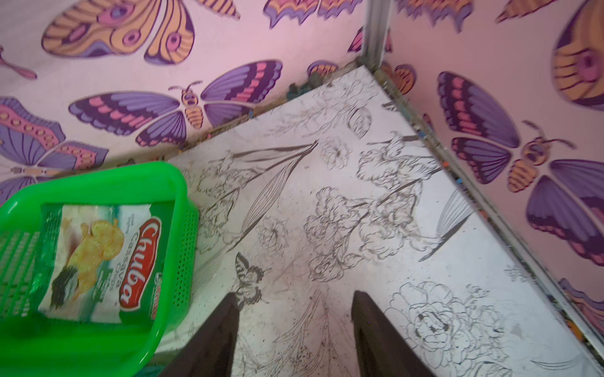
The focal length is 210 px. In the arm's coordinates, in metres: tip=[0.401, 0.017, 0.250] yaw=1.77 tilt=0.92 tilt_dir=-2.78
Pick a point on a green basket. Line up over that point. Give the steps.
Green basket: pixel (47, 347)
Spot straight below the gripper: (331, 296)
Error right in the picture ≈ -0.379 m
Error up in the picture ≈ -0.061 m
Picture right, in the arm's axes = (cos(yaw), sin(yaw)) = (cos(1.77), sin(1.77)) = (-0.198, 0.980)
Picture up, in the arm's axes = (-sin(yaw), cos(yaw)) = (-0.980, -0.198)
Move = error right * picture right + error up * picture up = -0.379 * (-0.198, 0.980) + (-0.061) * (-0.980, -0.198) = (0.135, -0.359) m
Target = tip + move = (0.401, 0.017) + (0.135, -0.359) = (0.536, -0.342) m
Length of the move = sqrt(0.135^2 + (-0.359)^2) = 0.384 m
Lined up before moving (within 0.02 m)? 0.384 >= 0.02, so no
